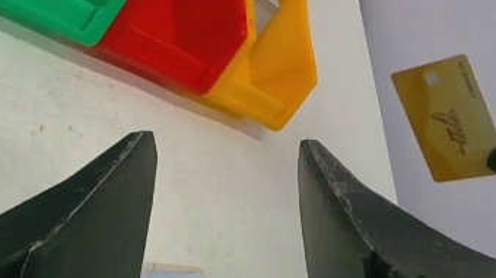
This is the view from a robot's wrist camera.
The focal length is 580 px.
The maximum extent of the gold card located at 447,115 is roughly 0.079 meters.
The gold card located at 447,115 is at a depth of 0.368 meters.
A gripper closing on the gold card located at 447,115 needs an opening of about 0.050 meters.
